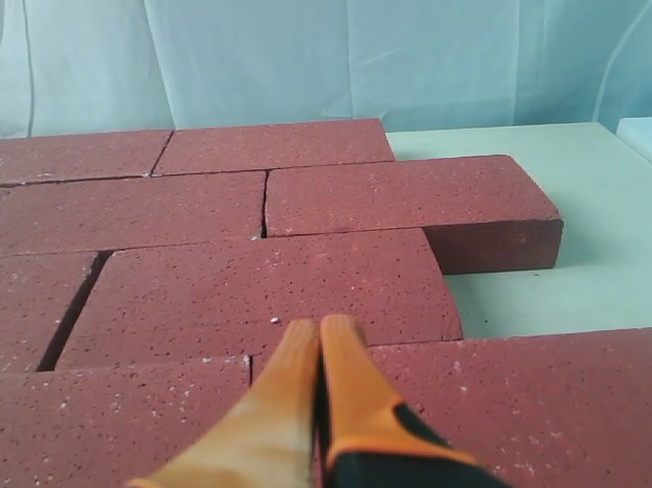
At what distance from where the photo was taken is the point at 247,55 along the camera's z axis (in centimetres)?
65.8

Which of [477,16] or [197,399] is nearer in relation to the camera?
[197,399]

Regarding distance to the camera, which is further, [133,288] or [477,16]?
[477,16]

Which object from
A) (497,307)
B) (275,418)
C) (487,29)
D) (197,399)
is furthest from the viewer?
(487,29)

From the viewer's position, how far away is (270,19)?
24.86 inches

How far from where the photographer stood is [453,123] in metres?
0.707

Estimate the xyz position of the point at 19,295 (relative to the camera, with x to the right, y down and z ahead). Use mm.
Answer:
(-208, 34, 355)

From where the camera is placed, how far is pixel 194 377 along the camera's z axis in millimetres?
285

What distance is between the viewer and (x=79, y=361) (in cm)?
30.4

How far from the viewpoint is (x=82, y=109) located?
70.3 cm

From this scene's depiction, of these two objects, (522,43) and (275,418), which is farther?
(522,43)

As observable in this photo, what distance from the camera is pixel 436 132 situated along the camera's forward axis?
677 millimetres

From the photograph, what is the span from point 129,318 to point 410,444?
0.294 m

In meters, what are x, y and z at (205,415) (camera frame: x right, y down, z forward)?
(-0.060, 0.086, 0.265)

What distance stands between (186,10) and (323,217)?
14.92 inches

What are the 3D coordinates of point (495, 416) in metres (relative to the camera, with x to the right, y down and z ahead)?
(0.082, 0.083, 0.255)

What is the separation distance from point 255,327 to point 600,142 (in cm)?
51.3

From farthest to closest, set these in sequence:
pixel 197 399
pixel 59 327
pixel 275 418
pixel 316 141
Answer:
pixel 316 141 > pixel 59 327 > pixel 197 399 > pixel 275 418

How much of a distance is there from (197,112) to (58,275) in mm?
389

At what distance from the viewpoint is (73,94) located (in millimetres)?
691

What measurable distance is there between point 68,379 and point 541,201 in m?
0.362

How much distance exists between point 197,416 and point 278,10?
0.520 m

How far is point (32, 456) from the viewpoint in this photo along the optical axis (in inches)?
9.88
